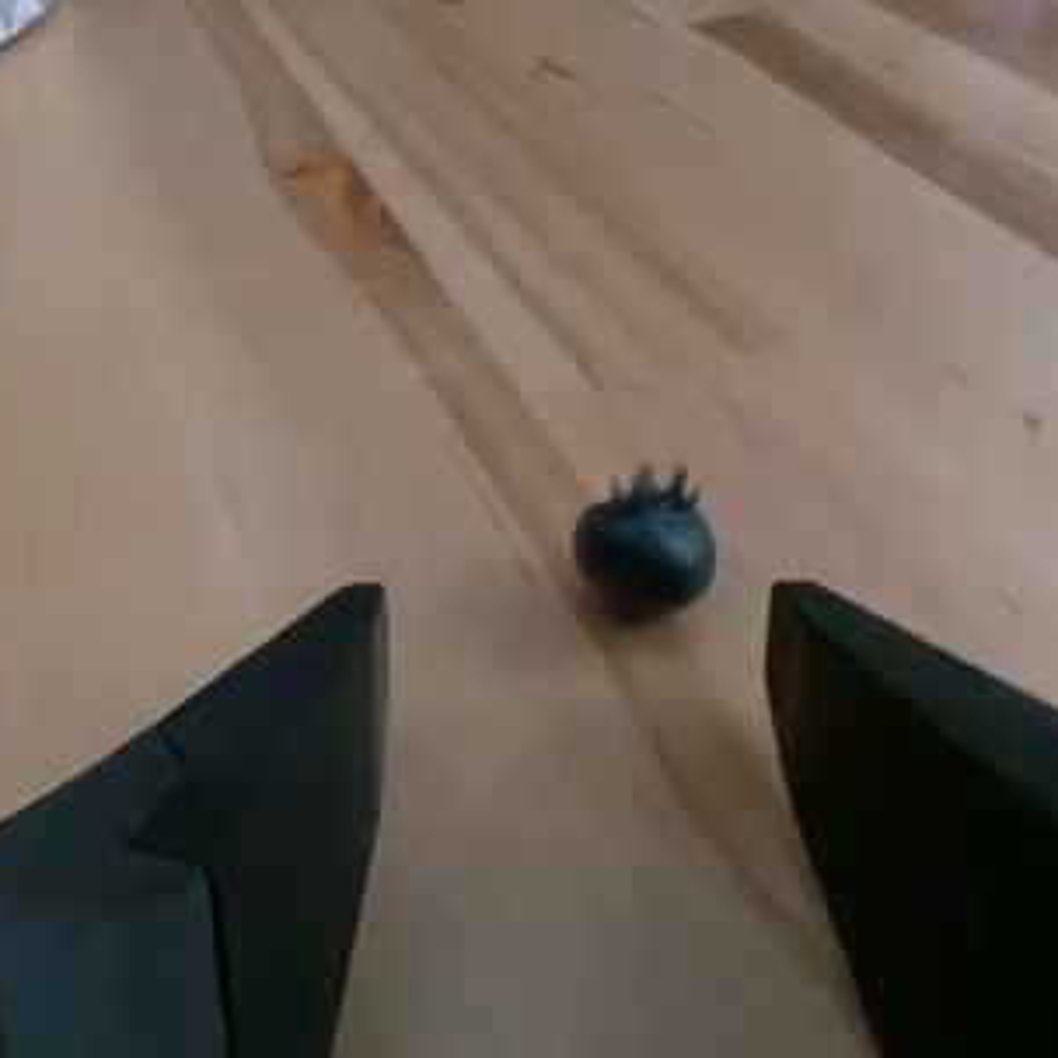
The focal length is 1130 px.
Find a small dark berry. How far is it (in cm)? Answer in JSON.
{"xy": [640, 553], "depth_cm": 11.4}
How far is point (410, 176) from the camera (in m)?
0.203
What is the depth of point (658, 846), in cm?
9.9
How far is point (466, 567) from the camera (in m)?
0.127
